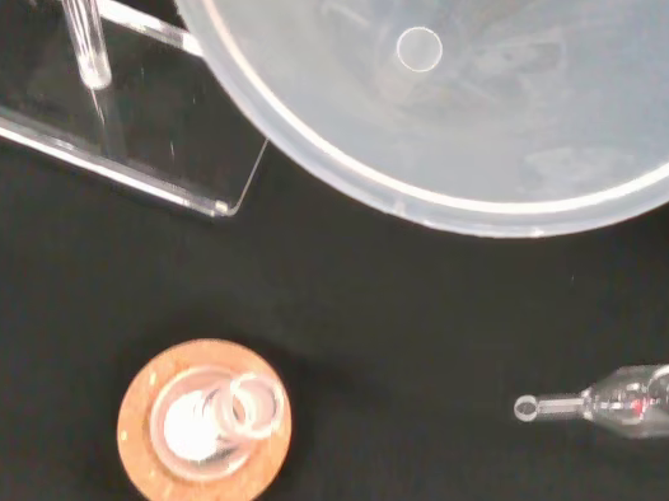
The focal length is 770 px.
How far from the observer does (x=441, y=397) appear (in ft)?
1.340

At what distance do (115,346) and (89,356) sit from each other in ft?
0.042

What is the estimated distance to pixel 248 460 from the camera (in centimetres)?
36.1

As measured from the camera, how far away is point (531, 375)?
16.53 inches

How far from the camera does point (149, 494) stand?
351 millimetres

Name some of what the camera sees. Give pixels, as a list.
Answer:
- cork ring (206, 430)
- small glass scoop (627, 403)

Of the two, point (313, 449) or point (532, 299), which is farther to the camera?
point (532, 299)

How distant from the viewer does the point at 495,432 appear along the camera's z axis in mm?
406

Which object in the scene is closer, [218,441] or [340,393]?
[218,441]

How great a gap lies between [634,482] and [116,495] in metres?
0.264

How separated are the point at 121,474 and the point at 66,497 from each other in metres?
0.025

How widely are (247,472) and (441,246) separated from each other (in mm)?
166

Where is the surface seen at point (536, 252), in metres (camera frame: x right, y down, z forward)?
(0.116, 0.001, 0.446)

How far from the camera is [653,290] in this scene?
1.475ft

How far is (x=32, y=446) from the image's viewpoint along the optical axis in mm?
370

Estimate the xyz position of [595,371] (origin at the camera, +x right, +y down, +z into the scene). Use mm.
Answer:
(144, 67, 426)

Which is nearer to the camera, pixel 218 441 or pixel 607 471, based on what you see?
pixel 218 441

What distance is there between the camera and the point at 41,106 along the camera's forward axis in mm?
428
